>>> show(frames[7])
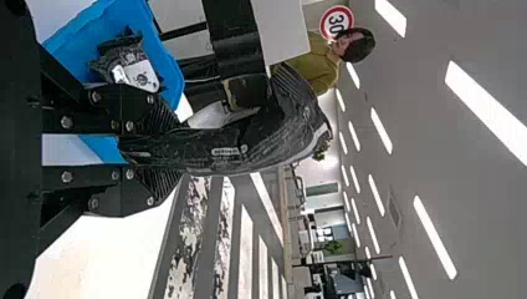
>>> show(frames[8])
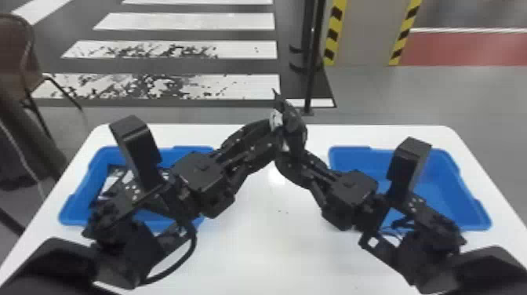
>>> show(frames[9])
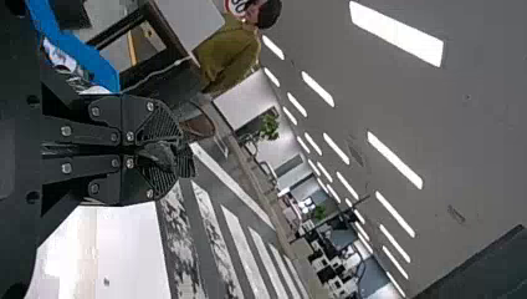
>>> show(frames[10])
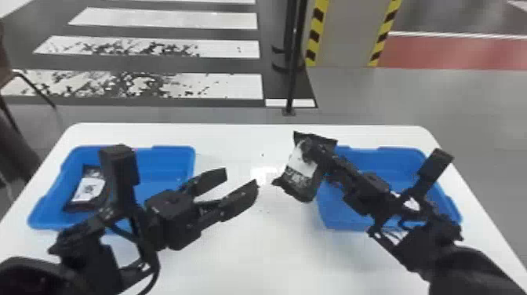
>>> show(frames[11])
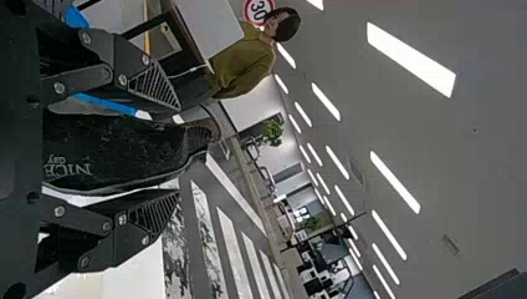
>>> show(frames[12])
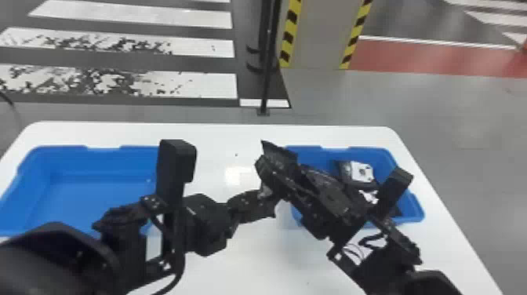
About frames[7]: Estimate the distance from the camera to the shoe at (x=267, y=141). 0.5 feet.
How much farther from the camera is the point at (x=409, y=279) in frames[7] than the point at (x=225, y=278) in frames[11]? 8.3 feet.
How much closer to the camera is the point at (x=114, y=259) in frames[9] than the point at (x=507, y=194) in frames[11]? 6.3 feet.
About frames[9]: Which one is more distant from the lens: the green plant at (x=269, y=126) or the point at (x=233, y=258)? The green plant at (x=269, y=126).
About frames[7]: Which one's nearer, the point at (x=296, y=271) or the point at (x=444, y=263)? The point at (x=444, y=263).
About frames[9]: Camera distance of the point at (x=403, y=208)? 17.8 feet.
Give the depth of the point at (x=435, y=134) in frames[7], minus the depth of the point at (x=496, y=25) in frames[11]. 5.8 feet.
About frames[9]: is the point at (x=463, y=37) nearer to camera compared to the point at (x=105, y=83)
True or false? False.
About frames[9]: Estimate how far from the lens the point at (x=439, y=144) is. 10.2 feet.
